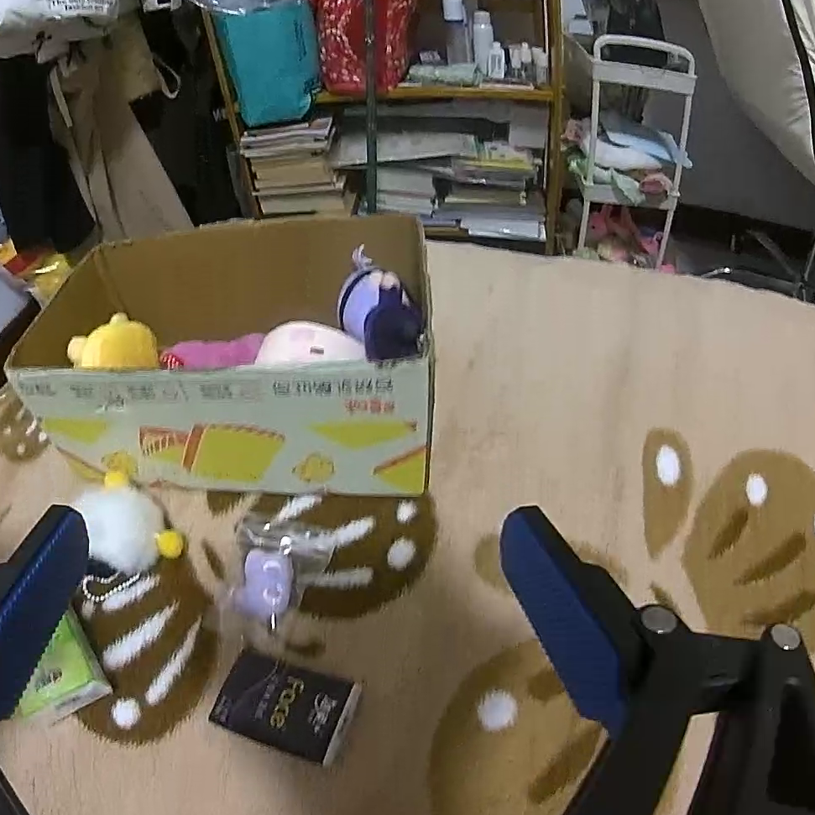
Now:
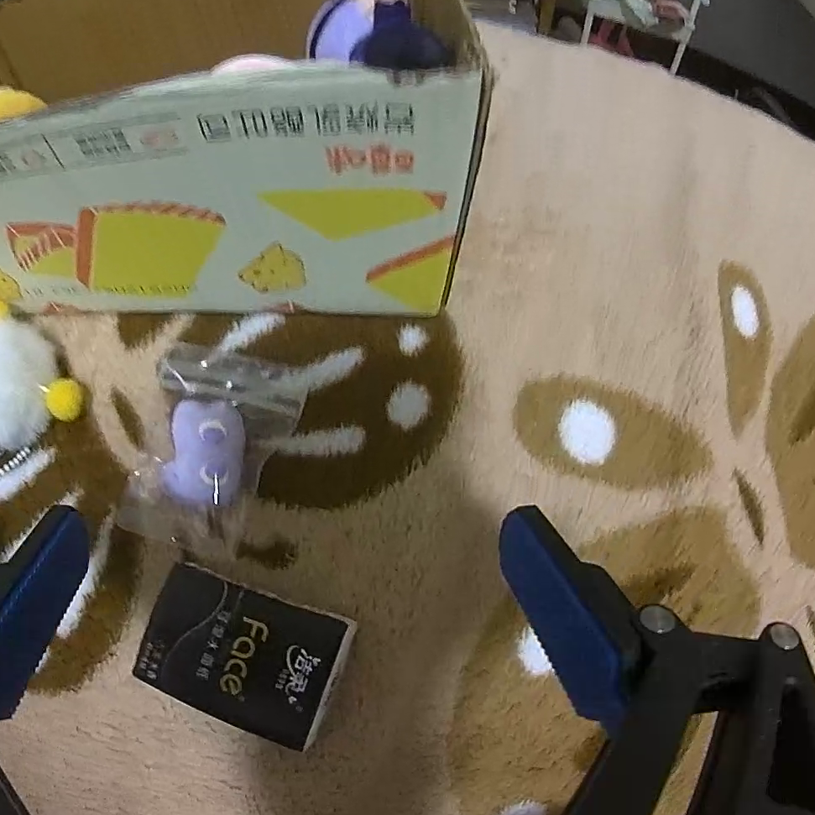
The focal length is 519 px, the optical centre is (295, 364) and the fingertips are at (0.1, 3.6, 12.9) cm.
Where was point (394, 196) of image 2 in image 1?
[386, 425]
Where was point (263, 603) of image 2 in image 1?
[301, 672]
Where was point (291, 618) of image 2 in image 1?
[319, 681]
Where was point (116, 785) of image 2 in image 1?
[180, 807]
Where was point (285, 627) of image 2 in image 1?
[315, 685]
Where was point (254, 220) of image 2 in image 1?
[303, 439]
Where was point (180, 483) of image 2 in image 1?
[248, 601]
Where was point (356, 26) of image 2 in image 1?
[368, 300]
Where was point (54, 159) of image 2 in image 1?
[183, 395]
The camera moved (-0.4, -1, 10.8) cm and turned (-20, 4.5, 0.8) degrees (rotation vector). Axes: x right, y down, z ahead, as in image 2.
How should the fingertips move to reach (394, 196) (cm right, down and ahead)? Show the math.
Same point in image 1: (386, 425)
Lens distortion: small
Without the rotation = (386, 425) rotated by (20, -4.5, -0.8) degrees = (345, 241)
Parallax in x = 345 - 394 = -49 px
Pixels from centre = 345 - 295 = 50 px
Depth = (focal length * move right - pixels from centre * move ahead) / parallax = (519 * (-0.4) - 50 * 10.8) / (-49) = (-207.6 - 540) / (-49) = -747.6 / (-49) = 15.3 cm
Right of the camera ≈ 3.1 cm
Down from the camera ≈ -5.2 cm
Offset = (right, down, depth) - fingertips = (3.1, -5.2, 15.3) - (0.1, 3.6, 12.9) = (3.0, -8.8, 2.4) cm
If I closed now, would that point be between the fingertips? no
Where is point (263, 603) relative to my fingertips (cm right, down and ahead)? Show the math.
Same point in image 1: (301, 672)
Lens distortion: too large to triangulate
Depth by eye ≈ 14.9 cm
Right of the camera ≈ -1.0 cm
Down from the camera ≈ 7.5 cm
Offset = (right, down, depth) - fingertips = (-1.0, 7.5, 14.9) - (0.1, 3.6, 12.9) = (-1.1, 3.9, 2.0) cm
If I closed now, would that point be between the fingertips? no
